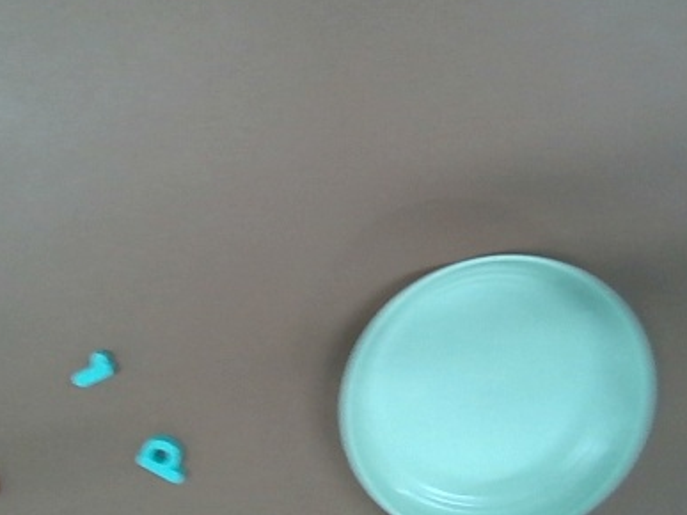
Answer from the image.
Q: Estimate the camera's range to the surface at <185, 98>. Give it in inches. Digits only.
A: 16.1
Q: What's the range from the camera to the surface at <513, 329>? Give it in inches. Digits only.
A: 17.4
Q: Estimate the true distance between the surface at <185, 98> and the surface at <622, 299>. Give it in inches. Digits only.
A: 11.9
Q: Please report the distance between the lens and the surface at <318, 183>. Give it in inches. Digits only.
A: 16.6
Q: In this picture, how far from the camera is the surface at <171, 265>? Give it in inches. Digits only.
A: 16.9
Q: What's the depth to the surface at <112, 281>? Give it in inches. Digits only.
A: 16.9
Q: What's the distance to the surface at <622, 299> from the camera position? Give it in inches. Digits only.
A: 17.6
Q: what is distance of the surface at <386, 18> to the camera
Give it in inches. Digits only.
A: 16.0
